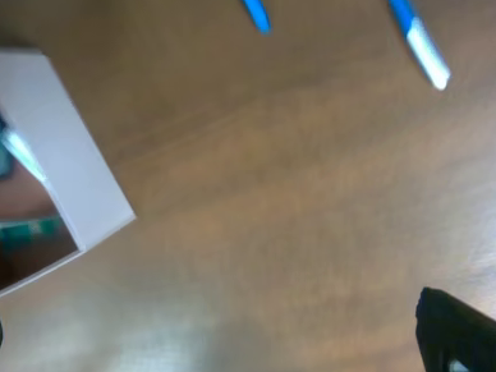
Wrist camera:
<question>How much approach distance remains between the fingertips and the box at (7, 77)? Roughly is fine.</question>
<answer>28 centimeters</answer>
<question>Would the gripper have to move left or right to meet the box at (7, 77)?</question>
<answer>left</answer>
